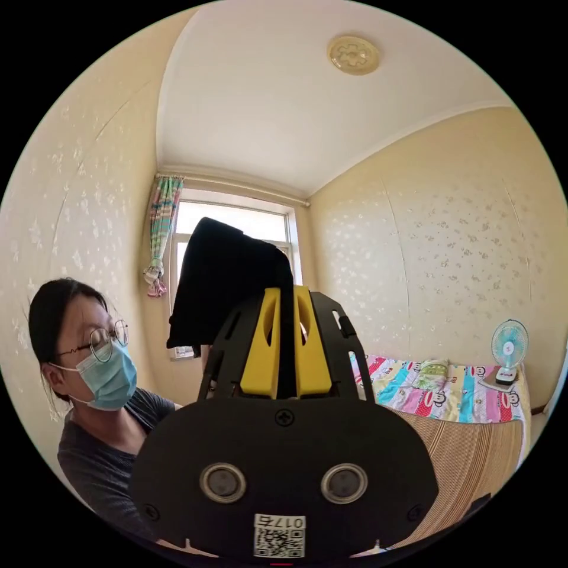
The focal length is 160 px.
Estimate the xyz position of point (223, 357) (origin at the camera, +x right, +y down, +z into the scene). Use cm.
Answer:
(-2.8, 3.1, 7.1)

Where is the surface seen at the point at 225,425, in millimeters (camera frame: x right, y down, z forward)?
(-18, 43, 41)

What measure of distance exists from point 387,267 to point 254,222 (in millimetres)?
2385

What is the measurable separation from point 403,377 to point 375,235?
1871 mm

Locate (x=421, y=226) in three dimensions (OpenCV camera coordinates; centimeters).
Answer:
(163.3, -75.9, 145.8)

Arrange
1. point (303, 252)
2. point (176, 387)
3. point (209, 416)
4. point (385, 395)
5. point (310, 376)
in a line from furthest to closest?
point (303, 252), point (176, 387), point (385, 395), point (310, 376), point (209, 416)

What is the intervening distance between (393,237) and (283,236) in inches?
82.10

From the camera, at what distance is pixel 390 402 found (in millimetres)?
1192

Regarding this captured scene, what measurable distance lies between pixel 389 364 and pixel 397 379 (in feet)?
1.165

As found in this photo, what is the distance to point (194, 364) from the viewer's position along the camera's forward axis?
2053mm

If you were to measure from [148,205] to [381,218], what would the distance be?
132.53 inches

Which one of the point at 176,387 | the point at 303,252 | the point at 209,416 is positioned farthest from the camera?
the point at 303,252

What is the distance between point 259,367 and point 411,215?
2366 millimetres

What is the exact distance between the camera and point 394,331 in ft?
6.129

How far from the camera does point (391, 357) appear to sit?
6.223ft

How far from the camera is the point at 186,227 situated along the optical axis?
2.326 m

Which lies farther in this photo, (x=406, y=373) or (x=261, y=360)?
(x=406, y=373)

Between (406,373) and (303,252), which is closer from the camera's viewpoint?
(406,373)

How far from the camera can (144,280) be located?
1806 millimetres

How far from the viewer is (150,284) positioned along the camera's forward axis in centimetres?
181.6

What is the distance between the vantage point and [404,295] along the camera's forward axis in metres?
1.749

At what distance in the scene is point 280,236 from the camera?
3.237 meters

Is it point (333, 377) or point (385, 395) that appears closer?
point (333, 377)
